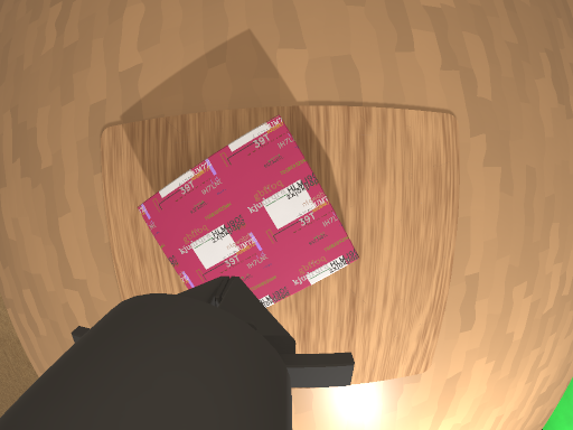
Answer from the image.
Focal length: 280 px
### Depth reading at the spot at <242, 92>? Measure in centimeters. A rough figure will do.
22 centimetres.

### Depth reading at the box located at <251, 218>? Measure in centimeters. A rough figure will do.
20 centimetres.

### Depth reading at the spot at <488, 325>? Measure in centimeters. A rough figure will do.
27 centimetres.

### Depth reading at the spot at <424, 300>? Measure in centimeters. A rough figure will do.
26 centimetres.

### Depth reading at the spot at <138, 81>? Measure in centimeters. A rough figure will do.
22 centimetres.

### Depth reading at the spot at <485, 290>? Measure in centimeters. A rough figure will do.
26 centimetres.

